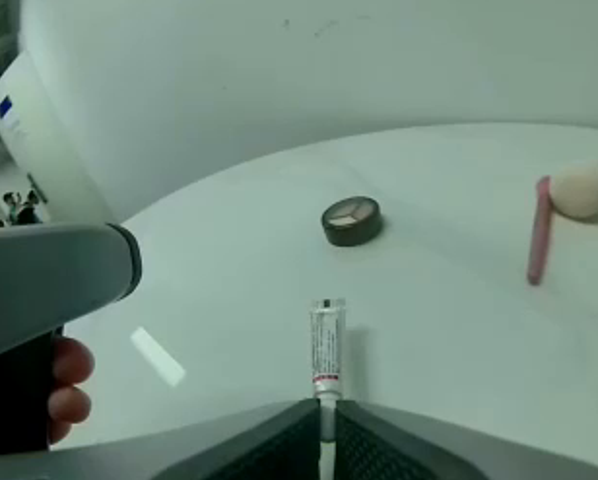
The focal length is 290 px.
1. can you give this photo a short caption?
gripper reaching over a pale table of small items
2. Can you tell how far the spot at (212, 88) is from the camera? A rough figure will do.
That's 69 cm.
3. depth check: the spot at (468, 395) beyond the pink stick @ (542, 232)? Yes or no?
no
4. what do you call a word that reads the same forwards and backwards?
it's called a palindrome, like the word level.
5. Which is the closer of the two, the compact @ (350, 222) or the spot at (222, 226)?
That's the compact @ (350, 222).
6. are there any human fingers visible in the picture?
yes, over on the left side
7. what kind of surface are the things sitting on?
they're on a smooth, pale table with a curved edge.
